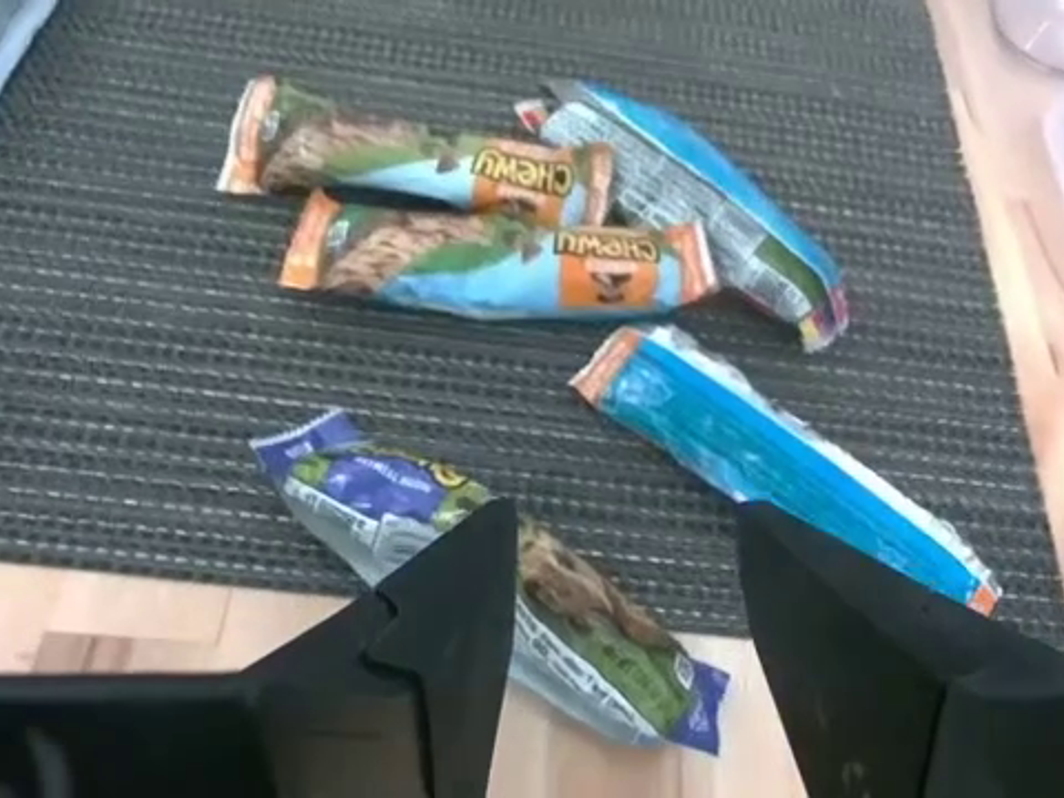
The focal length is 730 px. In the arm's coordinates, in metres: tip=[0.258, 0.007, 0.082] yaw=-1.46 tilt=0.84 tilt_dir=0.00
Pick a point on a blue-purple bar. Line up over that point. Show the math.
Blue-purple bar: at (590, 623)
Spot straight below the gripper: (570, 617)
Gap right in the picture ≈ 0.005 m
Gap up in the picture ≈ -0.001 m
Picture right, in the arm's axes = (cos(yaw), sin(yaw)) = (cos(-1.46), sin(-1.46)) = (0.111, -0.994)
Picture up, in the arm's axes = (-sin(yaw), cos(yaw)) = (0.994, 0.111)
Move = gap right × picture right + gap up × picture up = 0.005 × (0.111, -0.994) + (-0.001) × (0.994, 0.111) = (0.000, -0.005) m
New position = tip + move = (0.258, 0.007) + (0.000, -0.005) = (0.258, 0.002) m
Length of the move = √(0.000² + (-0.005)²) = 0.005 m
Already lined up (within 0.02 m)? 0.005 < 0.02, so yes
